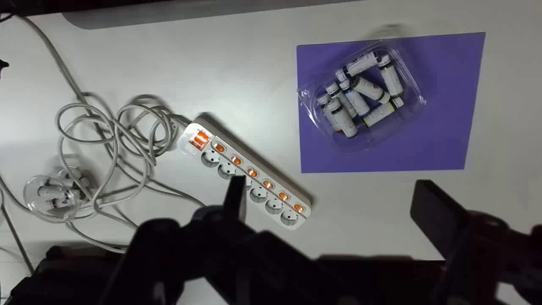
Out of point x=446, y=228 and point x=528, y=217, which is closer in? Point x=446, y=228
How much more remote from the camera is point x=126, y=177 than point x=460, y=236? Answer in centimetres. Around 60.6 cm
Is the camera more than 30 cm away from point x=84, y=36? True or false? True
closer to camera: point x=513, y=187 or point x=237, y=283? Point x=237, y=283
